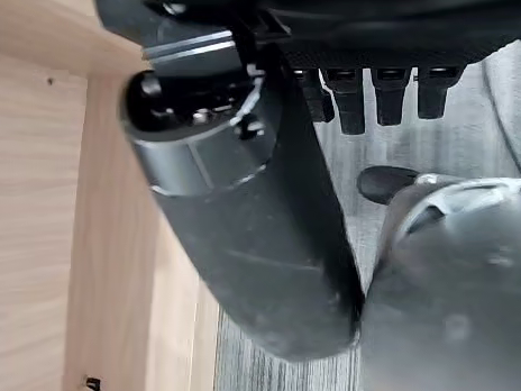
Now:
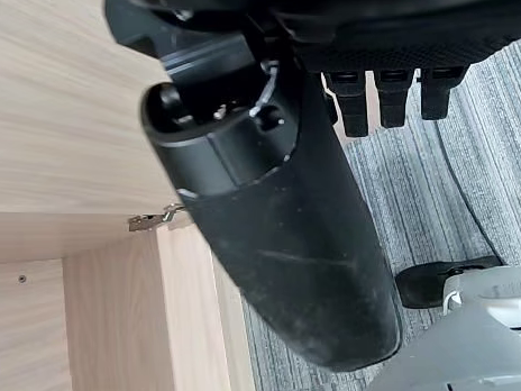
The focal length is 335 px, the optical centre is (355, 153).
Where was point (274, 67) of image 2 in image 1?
on the gripper
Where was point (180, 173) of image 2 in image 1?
on the gripper
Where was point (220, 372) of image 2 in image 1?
hidden
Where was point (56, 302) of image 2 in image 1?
[77, 112]
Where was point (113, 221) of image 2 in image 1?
hidden
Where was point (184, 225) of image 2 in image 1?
hidden
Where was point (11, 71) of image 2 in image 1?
out of view
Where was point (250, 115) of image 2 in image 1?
moved
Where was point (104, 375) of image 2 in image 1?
[105, 179]
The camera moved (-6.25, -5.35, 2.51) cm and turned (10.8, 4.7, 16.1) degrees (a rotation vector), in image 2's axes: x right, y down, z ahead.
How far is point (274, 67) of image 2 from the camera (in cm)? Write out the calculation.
Same point in image 1: it moves with the camera, so can't triangulate
Depth by eye ≈ 5.7 cm
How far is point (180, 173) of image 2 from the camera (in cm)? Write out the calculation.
Same point in image 1: it moves with the camera, so can't triangulate
Depth by eye ≈ 5.3 cm
